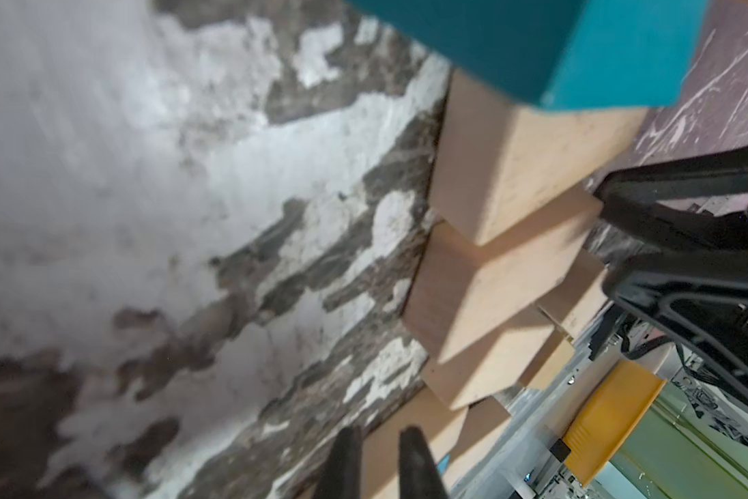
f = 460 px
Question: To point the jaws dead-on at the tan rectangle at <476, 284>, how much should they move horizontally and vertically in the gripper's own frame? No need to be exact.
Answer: right 0.02 m and up 0.03 m

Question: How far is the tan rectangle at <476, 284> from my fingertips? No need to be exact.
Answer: 0.04 m

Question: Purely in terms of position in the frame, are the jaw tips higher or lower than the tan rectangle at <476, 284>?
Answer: lower

